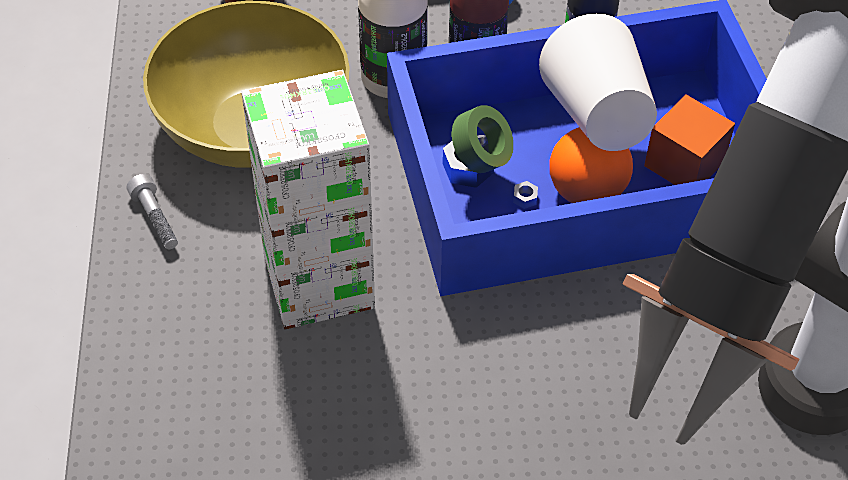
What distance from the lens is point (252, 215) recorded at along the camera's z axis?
1184 mm

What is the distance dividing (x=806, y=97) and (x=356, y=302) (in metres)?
0.535

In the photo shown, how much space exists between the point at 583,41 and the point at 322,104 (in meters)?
0.249

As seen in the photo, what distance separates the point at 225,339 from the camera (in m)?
1.111

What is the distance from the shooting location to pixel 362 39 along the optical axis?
122.7 centimetres

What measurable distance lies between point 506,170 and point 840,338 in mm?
337

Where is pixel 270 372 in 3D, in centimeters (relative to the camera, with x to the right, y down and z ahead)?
(-11.7, 10.1, 109.3)

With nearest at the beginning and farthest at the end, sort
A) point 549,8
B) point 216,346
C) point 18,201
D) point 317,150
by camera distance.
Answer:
point 317,150
point 216,346
point 549,8
point 18,201

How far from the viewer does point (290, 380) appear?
1.089 meters

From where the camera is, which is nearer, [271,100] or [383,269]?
[271,100]

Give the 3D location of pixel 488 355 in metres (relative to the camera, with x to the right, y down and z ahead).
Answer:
(0.050, 0.089, 1.104)

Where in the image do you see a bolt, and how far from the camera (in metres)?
[145,195], 1.174 metres

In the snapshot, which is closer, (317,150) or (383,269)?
(317,150)

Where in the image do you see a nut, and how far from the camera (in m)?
(525, 189), 1.193 m

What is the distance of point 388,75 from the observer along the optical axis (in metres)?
1.208

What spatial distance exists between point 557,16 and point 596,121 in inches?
10.03

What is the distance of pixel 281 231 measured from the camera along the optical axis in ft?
3.338

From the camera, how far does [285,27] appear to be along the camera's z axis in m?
1.255

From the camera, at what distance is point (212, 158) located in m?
1.162
